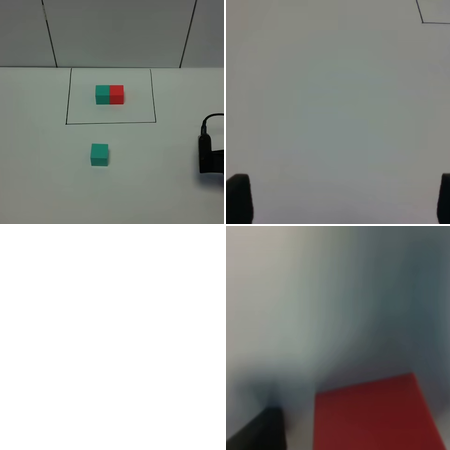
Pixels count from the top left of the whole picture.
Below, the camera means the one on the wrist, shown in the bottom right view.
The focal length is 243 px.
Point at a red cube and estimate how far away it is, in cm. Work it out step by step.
Position in the image: (369, 419)
Edges: (314, 416), (431, 416)
Apparent size = 431 − 314 = 117 px
Physical size ≈ 4.7 cm
Depth = focal length × physical size ÷ apparent size = 243 × 4.7 ÷ 117 = 9.8 cm
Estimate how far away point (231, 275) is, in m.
0.085
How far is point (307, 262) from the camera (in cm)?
8.6
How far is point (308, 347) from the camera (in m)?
0.103
